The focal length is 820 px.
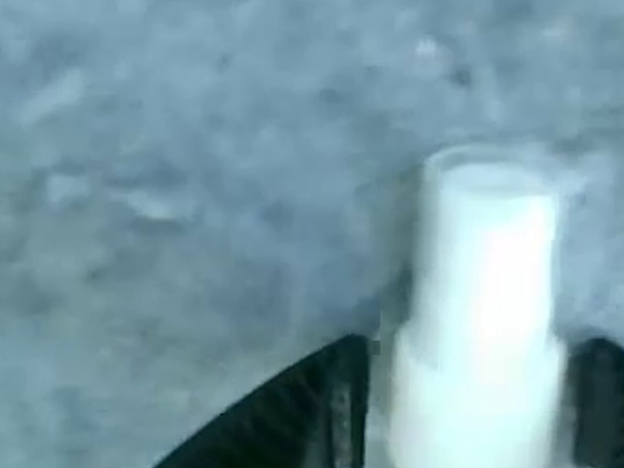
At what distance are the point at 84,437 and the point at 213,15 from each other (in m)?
0.069

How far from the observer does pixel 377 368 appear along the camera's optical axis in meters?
0.119

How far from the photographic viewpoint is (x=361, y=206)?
0.358 ft

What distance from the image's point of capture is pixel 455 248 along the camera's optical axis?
0.325 ft

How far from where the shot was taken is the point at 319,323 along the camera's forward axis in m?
0.118

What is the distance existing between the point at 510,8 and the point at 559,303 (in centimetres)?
4.1

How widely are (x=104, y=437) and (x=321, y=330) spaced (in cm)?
3.9

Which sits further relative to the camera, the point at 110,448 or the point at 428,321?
the point at 110,448

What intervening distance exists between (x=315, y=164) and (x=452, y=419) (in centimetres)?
3.7

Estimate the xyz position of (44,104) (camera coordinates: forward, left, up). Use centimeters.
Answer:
(11.0, 3.3, 1.6)

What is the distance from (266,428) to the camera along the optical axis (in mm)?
103

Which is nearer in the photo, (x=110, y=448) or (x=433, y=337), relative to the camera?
(x=433, y=337)

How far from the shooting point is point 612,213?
0.104 m

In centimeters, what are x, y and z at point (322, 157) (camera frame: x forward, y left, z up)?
(10.7, -0.1, 1.0)

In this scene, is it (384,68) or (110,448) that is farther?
(110,448)

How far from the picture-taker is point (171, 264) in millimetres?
117

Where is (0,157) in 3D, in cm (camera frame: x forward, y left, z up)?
(11.4, 4.0, 1.0)

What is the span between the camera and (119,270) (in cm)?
11.9

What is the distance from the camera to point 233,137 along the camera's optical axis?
10.8 cm

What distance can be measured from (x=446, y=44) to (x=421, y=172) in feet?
0.056

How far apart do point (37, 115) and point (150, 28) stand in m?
0.019
